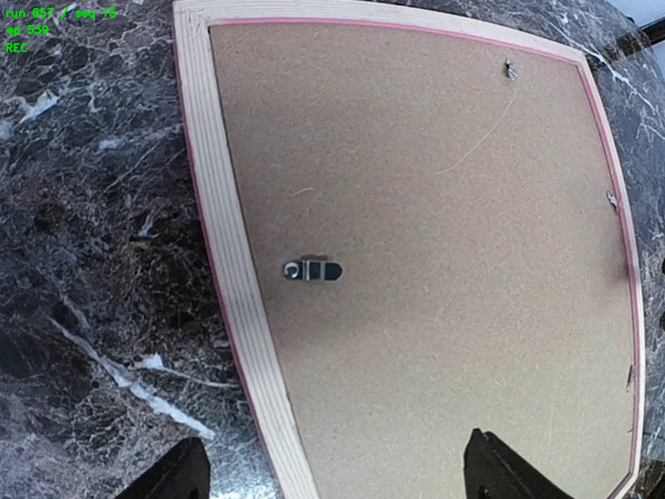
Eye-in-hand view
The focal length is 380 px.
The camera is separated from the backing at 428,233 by 18 centimeters.
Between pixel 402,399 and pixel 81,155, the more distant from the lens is pixel 402,399.
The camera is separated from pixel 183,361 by 14 centimeters.
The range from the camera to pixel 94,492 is 12 centimeters.
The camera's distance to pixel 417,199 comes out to 18 centimeters.
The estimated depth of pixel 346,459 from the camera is 16 centimeters.
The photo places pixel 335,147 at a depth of 17 centimeters.
